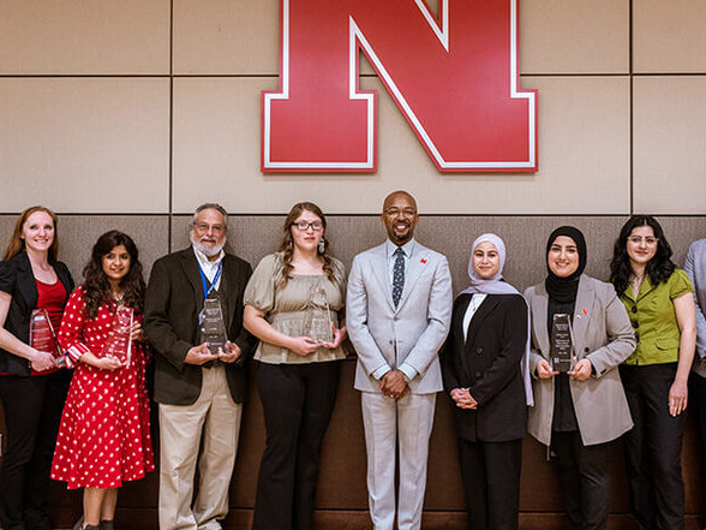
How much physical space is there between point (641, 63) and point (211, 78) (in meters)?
2.54

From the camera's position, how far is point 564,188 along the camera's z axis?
3749mm

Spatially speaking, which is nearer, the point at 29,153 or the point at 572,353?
the point at 572,353

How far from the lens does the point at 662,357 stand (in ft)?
10.4

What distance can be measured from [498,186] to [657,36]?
4.21 ft

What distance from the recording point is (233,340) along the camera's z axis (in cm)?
344

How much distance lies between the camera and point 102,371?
3299mm

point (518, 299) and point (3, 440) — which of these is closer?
point (518, 299)

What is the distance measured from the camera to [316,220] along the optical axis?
11.2ft

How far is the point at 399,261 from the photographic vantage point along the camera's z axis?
3.31m

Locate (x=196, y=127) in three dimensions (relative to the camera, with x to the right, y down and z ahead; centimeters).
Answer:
(-93, -81, 392)

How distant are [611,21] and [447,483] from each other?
2848 mm

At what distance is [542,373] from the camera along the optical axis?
124 inches

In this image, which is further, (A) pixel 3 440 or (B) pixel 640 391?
(A) pixel 3 440

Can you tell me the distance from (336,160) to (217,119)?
0.75 meters

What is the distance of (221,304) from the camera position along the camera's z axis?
11.1ft

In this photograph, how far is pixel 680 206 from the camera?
370 centimetres

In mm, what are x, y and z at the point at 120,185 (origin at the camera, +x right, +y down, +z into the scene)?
(-1376, -473, 3957)

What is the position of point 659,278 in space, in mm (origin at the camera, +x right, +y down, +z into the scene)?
(1546, 67, 3214)

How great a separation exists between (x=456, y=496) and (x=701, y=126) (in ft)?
8.42

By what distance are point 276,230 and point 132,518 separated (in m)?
1.83
